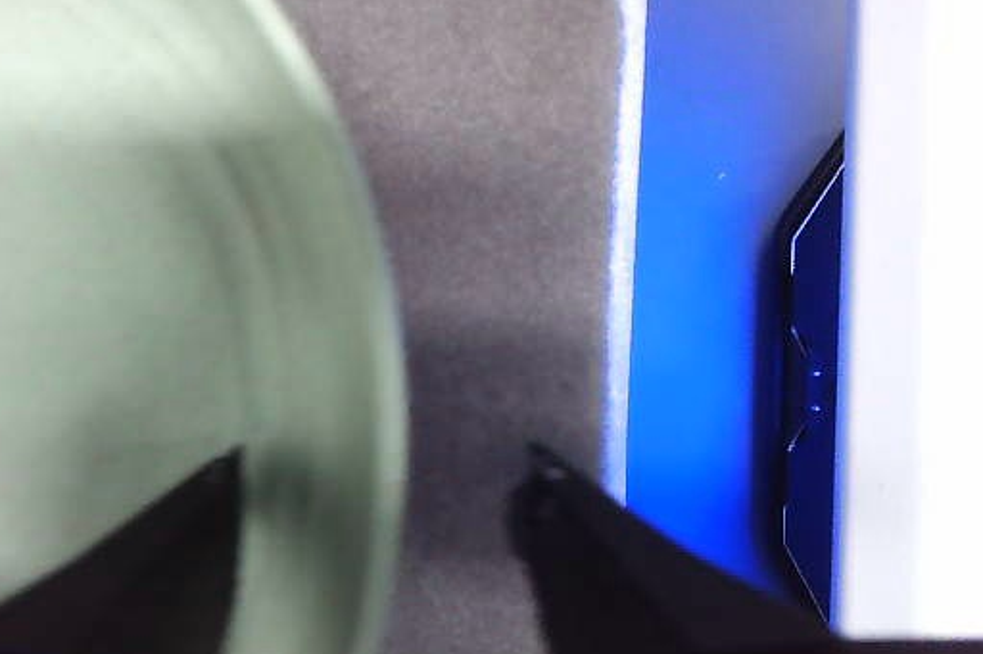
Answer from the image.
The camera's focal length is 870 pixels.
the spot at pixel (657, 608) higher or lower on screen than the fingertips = lower
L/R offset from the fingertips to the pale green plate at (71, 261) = 5.1 cm to the left
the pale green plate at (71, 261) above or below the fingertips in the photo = above
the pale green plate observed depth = 14.3 cm
